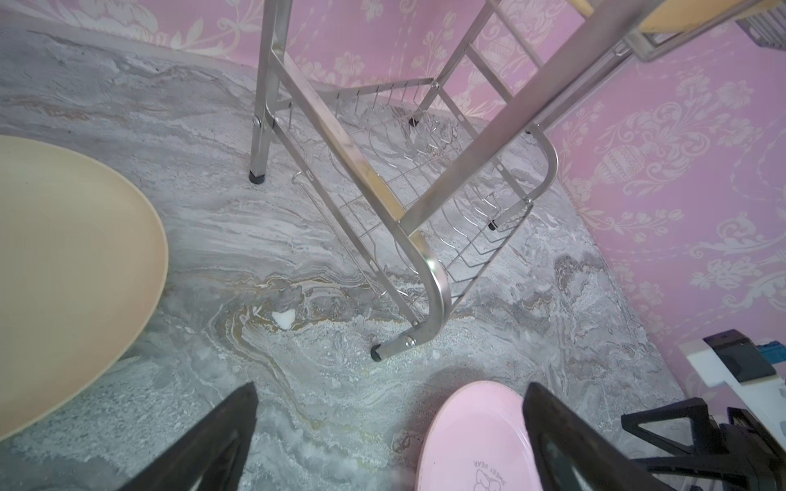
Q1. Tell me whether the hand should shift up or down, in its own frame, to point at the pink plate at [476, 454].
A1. The gripper should go down.

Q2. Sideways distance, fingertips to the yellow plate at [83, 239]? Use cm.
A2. About 24.2 centimetres to the left.

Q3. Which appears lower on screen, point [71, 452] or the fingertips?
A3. Point [71, 452] is lower in the frame.

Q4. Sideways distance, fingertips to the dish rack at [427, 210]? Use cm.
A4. About 2.4 centimetres to the right.

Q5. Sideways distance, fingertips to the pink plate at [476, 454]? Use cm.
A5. About 9.6 centimetres to the right.

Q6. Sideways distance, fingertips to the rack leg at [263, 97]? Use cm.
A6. About 10.2 centimetres to the left.

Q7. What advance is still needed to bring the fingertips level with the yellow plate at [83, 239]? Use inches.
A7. 5.4 inches more.

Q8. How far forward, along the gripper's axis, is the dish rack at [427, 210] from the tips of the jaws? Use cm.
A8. Something like 9.1 centimetres.

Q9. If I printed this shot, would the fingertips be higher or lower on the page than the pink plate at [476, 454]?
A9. In the shot, the fingertips appear higher than the pink plate at [476, 454].

